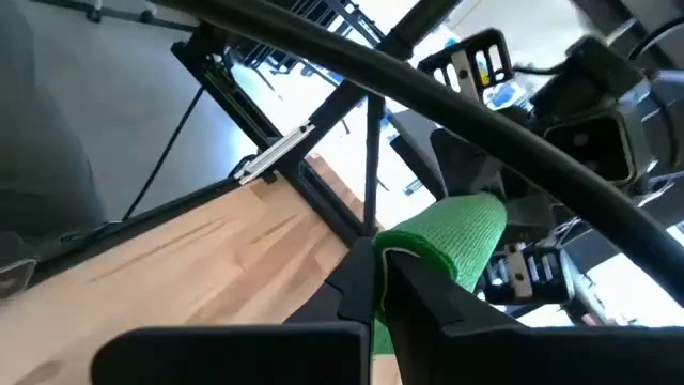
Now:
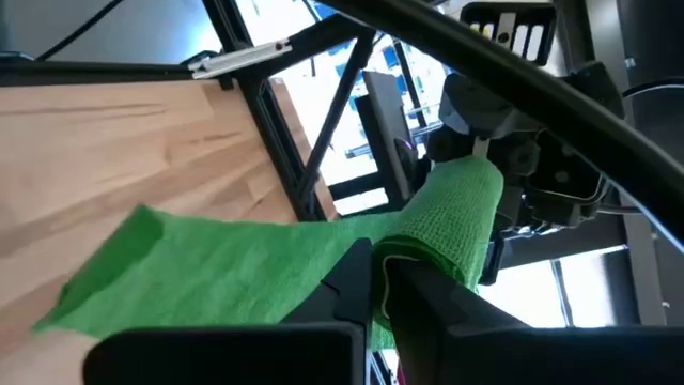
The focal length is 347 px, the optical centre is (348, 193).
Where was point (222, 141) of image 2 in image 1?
[281, 229]
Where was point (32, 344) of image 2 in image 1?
out of view
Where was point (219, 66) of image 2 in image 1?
[259, 165]
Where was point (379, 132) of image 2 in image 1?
[421, 160]
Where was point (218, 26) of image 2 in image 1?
[248, 131]
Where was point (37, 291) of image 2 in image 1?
out of view
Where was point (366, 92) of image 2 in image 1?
[397, 133]
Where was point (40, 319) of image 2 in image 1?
out of view
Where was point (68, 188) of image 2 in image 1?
[167, 318]
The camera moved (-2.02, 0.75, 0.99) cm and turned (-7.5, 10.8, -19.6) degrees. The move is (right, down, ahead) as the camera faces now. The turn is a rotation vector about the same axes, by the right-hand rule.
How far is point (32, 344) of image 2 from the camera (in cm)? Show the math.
In image 1: out of view, so can't triangulate
Depth ≈ 22.6 cm
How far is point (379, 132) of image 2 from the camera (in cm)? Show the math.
In image 1: (421, 160)
Lens distortion: small
Corrected for the turn = (421, 160) rotated by (7.5, -10.8, 19.6) degrees = (371, 131)
Shift in x = 371 - 379 = -8 px, too small to triangulate
Depth ≈ 95.7 cm
